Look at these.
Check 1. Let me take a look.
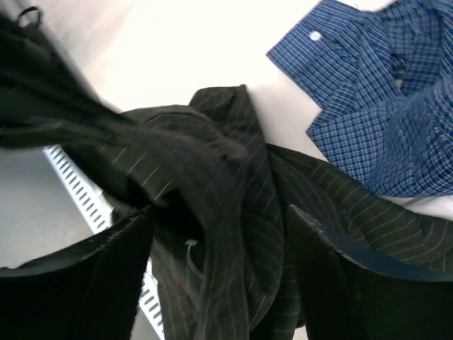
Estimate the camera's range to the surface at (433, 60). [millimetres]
300mm

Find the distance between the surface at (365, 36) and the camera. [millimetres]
321mm

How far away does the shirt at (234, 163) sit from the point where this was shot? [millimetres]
177mm

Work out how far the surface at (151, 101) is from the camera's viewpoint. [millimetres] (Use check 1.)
415mm

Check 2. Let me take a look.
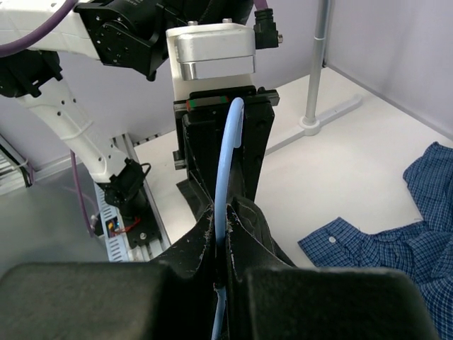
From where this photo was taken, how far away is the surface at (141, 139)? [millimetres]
893mm

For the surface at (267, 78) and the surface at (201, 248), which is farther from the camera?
The surface at (267, 78)

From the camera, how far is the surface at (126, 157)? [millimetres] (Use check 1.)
160mm

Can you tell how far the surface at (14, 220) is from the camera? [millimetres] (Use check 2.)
684mm

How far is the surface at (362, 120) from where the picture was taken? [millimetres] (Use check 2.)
757mm

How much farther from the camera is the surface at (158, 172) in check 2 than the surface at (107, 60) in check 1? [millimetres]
287mm

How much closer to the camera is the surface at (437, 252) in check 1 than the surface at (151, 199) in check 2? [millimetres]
389mm

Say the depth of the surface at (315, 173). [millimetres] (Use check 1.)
325mm

